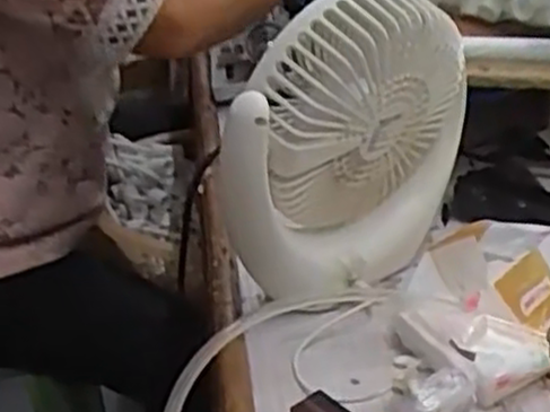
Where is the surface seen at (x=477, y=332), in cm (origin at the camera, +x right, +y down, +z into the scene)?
(12.3, 7.7, 51.4)

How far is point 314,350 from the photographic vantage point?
0.568 m

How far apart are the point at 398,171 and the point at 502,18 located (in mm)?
222

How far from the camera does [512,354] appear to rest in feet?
1.743

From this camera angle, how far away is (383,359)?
0.551 meters

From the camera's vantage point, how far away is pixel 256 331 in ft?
1.869

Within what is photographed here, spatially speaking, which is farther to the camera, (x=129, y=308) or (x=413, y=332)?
(x=129, y=308)

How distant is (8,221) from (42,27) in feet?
0.714

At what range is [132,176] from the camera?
3.514 ft

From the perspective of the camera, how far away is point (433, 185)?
646mm

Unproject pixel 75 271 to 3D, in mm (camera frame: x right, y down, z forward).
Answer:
(-211, 71, 956)

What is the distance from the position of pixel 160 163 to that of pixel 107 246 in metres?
0.128

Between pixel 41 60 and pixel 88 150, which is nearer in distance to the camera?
pixel 41 60

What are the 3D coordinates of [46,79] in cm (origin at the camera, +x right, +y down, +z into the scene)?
(-21.3, -11.9, 85.9)

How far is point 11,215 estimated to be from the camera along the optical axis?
2.990ft

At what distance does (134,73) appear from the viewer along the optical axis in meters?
1.681

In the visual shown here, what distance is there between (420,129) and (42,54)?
0.396 metres

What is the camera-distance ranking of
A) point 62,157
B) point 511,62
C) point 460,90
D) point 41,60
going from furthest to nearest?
point 62,157 > point 41,60 > point 511,62 > point 460,90

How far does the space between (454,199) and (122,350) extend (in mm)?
422

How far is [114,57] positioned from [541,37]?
37.2 centimetres

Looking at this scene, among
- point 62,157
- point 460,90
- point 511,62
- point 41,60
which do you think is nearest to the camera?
point 460,90

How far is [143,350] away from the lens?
37.48 inches

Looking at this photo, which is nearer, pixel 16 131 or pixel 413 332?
pixel 413 332
